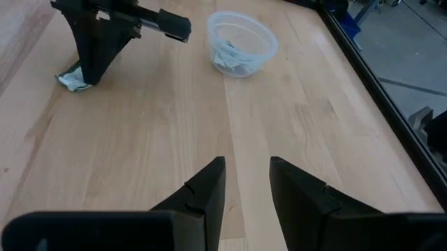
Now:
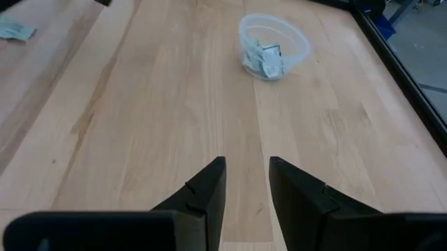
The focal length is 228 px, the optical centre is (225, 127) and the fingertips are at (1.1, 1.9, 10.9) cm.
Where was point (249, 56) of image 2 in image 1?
[220, 54]
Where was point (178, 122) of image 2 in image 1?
[146, 122]
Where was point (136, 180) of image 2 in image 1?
[102, 183]
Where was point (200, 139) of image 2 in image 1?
[169, 138]
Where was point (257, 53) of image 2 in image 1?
[227, 51]
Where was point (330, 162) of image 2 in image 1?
[299, 156]
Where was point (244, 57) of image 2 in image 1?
[215, 55]
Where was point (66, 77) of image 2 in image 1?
[19, 78]
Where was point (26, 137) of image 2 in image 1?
out of view
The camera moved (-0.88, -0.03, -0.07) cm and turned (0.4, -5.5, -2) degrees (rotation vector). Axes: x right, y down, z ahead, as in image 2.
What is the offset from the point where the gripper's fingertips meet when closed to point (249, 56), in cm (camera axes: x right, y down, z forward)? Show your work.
Same point in image 1: (220, 54)
Lens distortion: small
With the camera's turn undone = (220, 54) rotated by (-0.4, 5.5, 2) degrees = (244, 56)
Shift in x = 244 - 249 = -5 px, too small to triangulate
Estimated depth ~ 31.5 cm
Right of the camera = (x - centre x) * depth / focal length = (249 - 225) * 31.5 / 228 = 3.3 cm
Down from the camera = (y - centre y) * depth / focal length = (56 - 127) * 31.5 / 228 = -9.8 cm
Offset = (right, down, depth) - fingertips = (3.3, -9.8, 31.5) - (1.1, 1.9, 10.9) = (2.2, -11.7, 20.6) cm
Is that point where the fingertips would close? no
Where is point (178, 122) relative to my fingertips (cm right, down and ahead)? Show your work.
Same point in image 1: (146, 122)
Lens distortion: small
With the camera's turn undone = (146, 122) rotated by (-0.4, 5.5, 2) degrees = (170, 121)
Shift in x = 170 - 178 = -8 px, too small to triangulate
Estimated depth ~ 25.9 cm
Right of the camera = (x - centre x) * depth / focal length = (178 - 225) * 25.9 / 228 = -5.3 cm
Down from the camera = (y - centre y) * depth / focal length = (122 - 127) * 25.9 / 228 = -0.6 cm
Offset = (right, down, depth) - fingertips = (-5.3, -0.6, 25.9) - (1.1, 1.9, 10.9) = (-6.4, -2.5, 15.0) cm
Is that point where the fingertips would close? no
